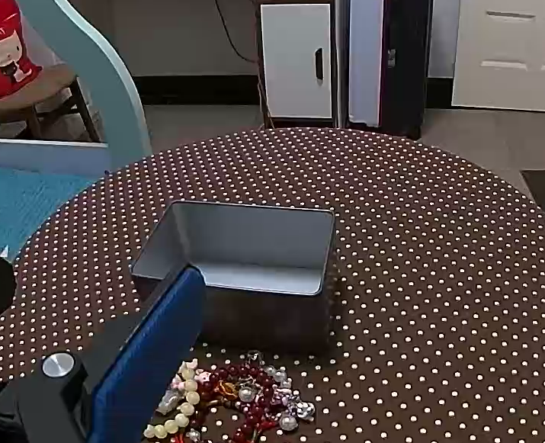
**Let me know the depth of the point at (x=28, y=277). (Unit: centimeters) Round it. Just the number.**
43

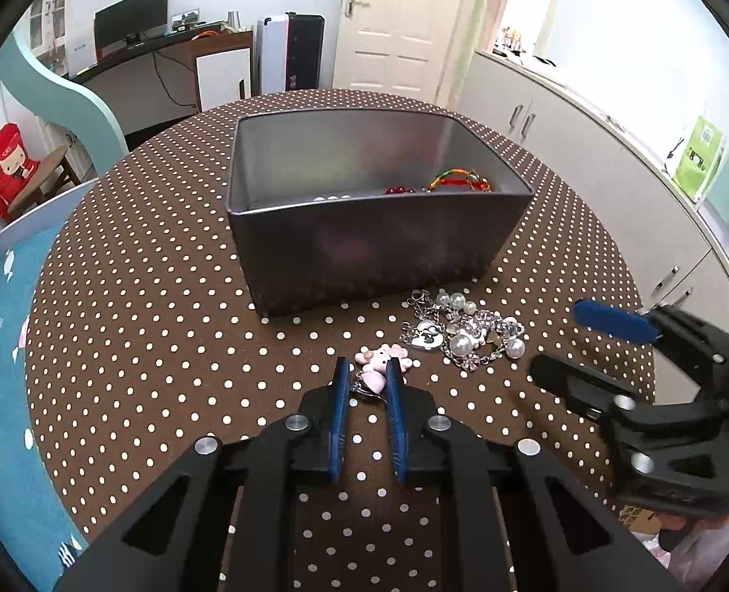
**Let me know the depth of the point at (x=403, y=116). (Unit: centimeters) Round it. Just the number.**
16

